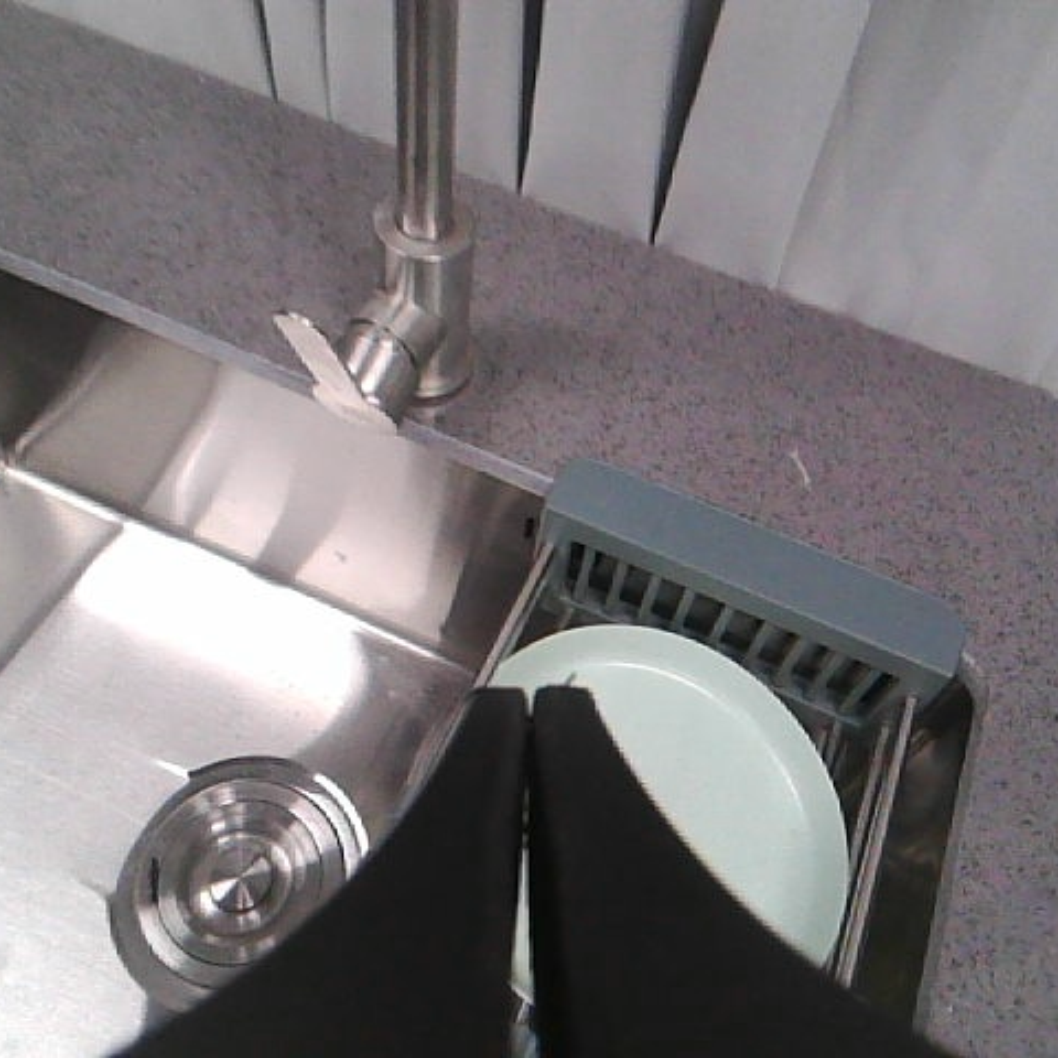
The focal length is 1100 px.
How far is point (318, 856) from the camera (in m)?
0.566
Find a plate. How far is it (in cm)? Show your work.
Pixel: (728, 765)
Edge pixels: (567, 632), (847, 878)
Apparent span = √((847 − 567)² + (878 − 632)²) = 373 px
True span ≈ 15.4 cm
Distance from the camera = focal length × true span ÷ apparent span = 1100 × 15.4 ÷ 373 = 45.4 cm
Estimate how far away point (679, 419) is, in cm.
52.2
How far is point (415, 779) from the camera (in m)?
0.592
